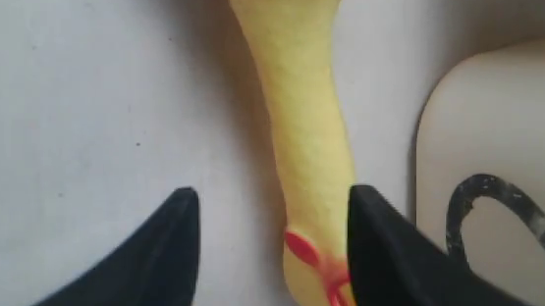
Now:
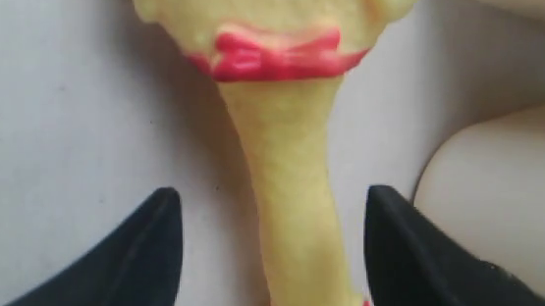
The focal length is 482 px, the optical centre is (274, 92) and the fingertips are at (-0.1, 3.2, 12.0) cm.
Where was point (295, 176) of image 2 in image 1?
[301, 79]
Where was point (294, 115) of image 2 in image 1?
[299, 20]
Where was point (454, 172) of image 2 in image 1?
[457, 101]
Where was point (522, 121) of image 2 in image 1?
[522, 49]
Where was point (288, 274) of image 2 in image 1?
[297, 171]
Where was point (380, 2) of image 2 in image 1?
out of view
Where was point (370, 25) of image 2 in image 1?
out of view
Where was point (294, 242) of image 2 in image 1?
[301, 142]
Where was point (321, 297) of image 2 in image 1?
[329, 193]
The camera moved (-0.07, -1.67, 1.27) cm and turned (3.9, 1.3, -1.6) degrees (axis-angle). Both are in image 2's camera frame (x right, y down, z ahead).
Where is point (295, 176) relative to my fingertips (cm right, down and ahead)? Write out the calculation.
Match in image 1: (301, 79)
Lens distortion: small
With the camera's turn undone = (301, 79) rotated by (-3.9, -1.3, 1.6) degrees = (290, 112)
Parallax in y = 112 - 176 = -64 px
Pixels from centre = 112 - 92 = 20 px
Depth = (focal length · move down - pixels from centre · move ahead) / parallax = (482 · (-1.67) - 20 · 1.27) / (-64) = (-804.94 - 25.4) / (-64) = -830.34 / (-64) = 13.0 cm
Right of the camera = (x - centre x) · depth / focal length = (295 - 274) · 13.0 / 482 = 0.6 cm
Down from the camera = (y - centre y) · depth / focal length = (176 - 92) · 13.0 / 482 = 2.3 cm
From the fingertips = (right, down, depth) - fingertips = (0.6, 2.3, 13.0) - (-0.1, 3.2, 12.0) = (0.7, -0.9, 1.0) cm
Would closing now pinch that exact spot? maybe
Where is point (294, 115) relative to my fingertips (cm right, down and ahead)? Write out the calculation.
Match in image 1: (299, 20)
Lens distortion: small
With the camera's turn undone = (299, 20) rotated by (-3.9, -1.3, 1.6) degrees = (289, 54)
Parallax in y = 54 - 115 = -61 px
Pixels from centre = 54 - 92 = -38 px
Depth = (focal length · move down - pixels from centre · move ahead) / parallax = (482 · (-1.67) - (-38) · 1.27) / (-61) = (-804.94 - (-48.26)) / (-61) = -756.68 / (-61) = 12.4 cm
Right of the camera = (x - centre x) · depth / focal length = (294 - 274) · 12.4 / 482 = 0.5 cm
Down from the camera = (y - centre y) · depth / focal length = (115 - 92) · 12.4 / 482 = 0.6 cm
From the fingertips = (right, down, depth) - fingertips = (0.5, 0.6, 12.4) - (-0.1, 3.2, 12.0) = (0.6, -2.6, 0.4) cm
Would closing now pinch that exact spot? no
